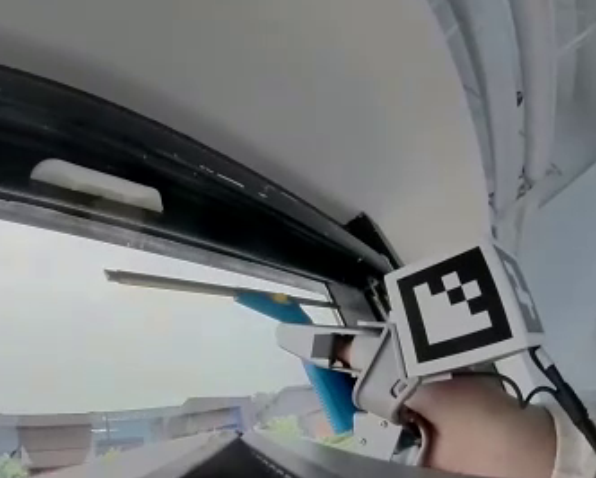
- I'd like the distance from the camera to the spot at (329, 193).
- 18.0 inches
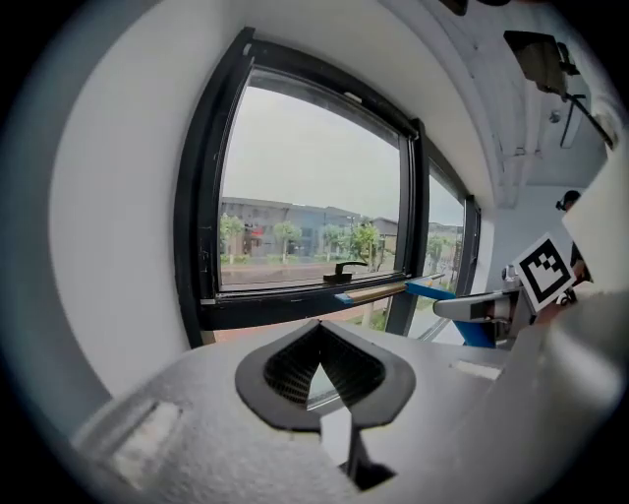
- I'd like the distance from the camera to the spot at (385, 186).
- 24.9 inches
